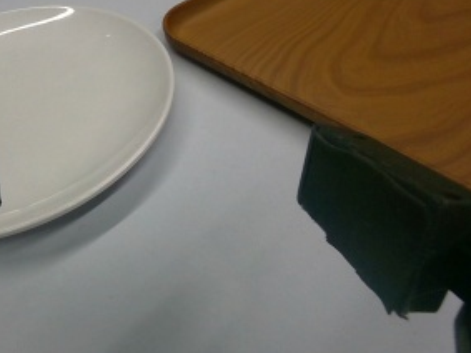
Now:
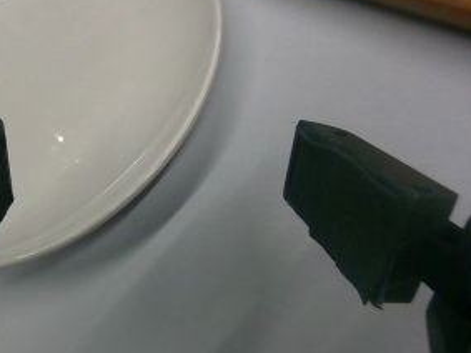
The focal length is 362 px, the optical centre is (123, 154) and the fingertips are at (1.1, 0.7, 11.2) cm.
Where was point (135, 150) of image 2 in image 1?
[89, 170]
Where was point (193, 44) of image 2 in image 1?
[150, 102]
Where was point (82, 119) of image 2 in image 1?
[47, 141]
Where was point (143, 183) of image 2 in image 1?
[97, 191]
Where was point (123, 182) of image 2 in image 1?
[77, 188]
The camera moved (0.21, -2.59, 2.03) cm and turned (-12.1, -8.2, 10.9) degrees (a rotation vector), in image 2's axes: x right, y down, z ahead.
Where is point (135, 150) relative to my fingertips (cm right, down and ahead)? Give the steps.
Match in image 1: (89, 170)
Lens distortion: small
With the camera's turn undone = (89, 170) rotated by (12.1, 8.2, -10.9) degrees = (137, 95)
Parallax in y = 95 − 150 = -55 px
Pixels from centre = 95 − 154 = -59 px
Depth = (focal length × move down − pixels from centre × move ahead) / parallax = (362 × (-2.59) − (-59) × 2.03) / (-55) = (-937.58 − (-119.77)) / (-55) = -817.81 / (-55) = 14.9 cm
Right of the camera = (x − centre x) × depth / focal length = (135 − 123) × 14.9 / 362 = 0.5 cm
Down from the camera = (y − centre y) × depth / focal length = (150 − 154) × 14.9 / 362 = -0.2 cm
From the fingertips = (right, down, depth) − fingertips = (0.5, -0.2, 14.9) − (1.1, 0.7, 11.2) = (-0.6, -0.9, 3.7) cm
Between the fingers? no
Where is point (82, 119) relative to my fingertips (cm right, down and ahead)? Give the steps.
Match in image 1: (47, 141)
Lens distortion: small
With the camera's turn undone = (47, 141) rotated by (12.1, 8.2, -10.9) degrees = (90, 74)
Parallax in y = 74 − 119 = -45 px
Pixels from centre = 74 − 154 = -80 px
Depth = (focal length × move down − pixels from centre × move ahead) / parallax = (362 × (-2.59) − (-80) × 2.03) / (-45) = (-937.58 − (-162.4)) / (-45) = -775.18 / (-45) = 17.2 cm
Right of the camera = (x − centre x) × depth / focal length = (82 − 123) × 17.2 / 362 = -1.9 cm
Down from the camera = (y − centre y) × depth / focal length = (119 − 154) × 17.2 / 362 = -1.7 cm
From the fingertips = (right, down, depth) − fingertips = (-1.9, -1.7, 17.2) − (1.1, 0.7, 11.2) = (-3.0, -2.4, 6.0) cm
Between the fingers? no
